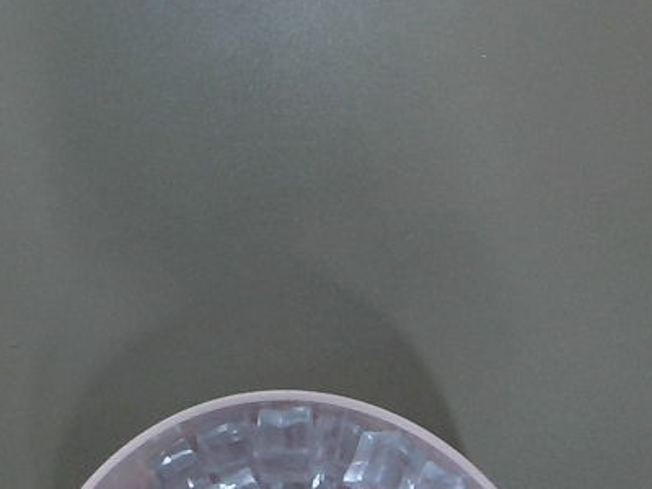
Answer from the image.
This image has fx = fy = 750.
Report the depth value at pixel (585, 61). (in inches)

In this image, the depth of pixel (585, 61) is roughly 15.2 inches.

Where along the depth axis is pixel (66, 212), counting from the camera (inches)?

From the lens, pixel (66, 212) is about 15.2 inches away.

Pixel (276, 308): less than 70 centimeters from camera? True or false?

True.

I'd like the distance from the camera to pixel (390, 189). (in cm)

Looking through the camera, pixel (390, 189) is about 38.2 centimeters away.

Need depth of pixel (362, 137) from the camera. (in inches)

Pixel (362, 137) is at a depth of 15.2 inches.

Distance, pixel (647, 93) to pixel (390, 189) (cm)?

Measured in 3D, the distance from pixel (647, 93) to pixel (390, 189) is 13.5 centimeters.

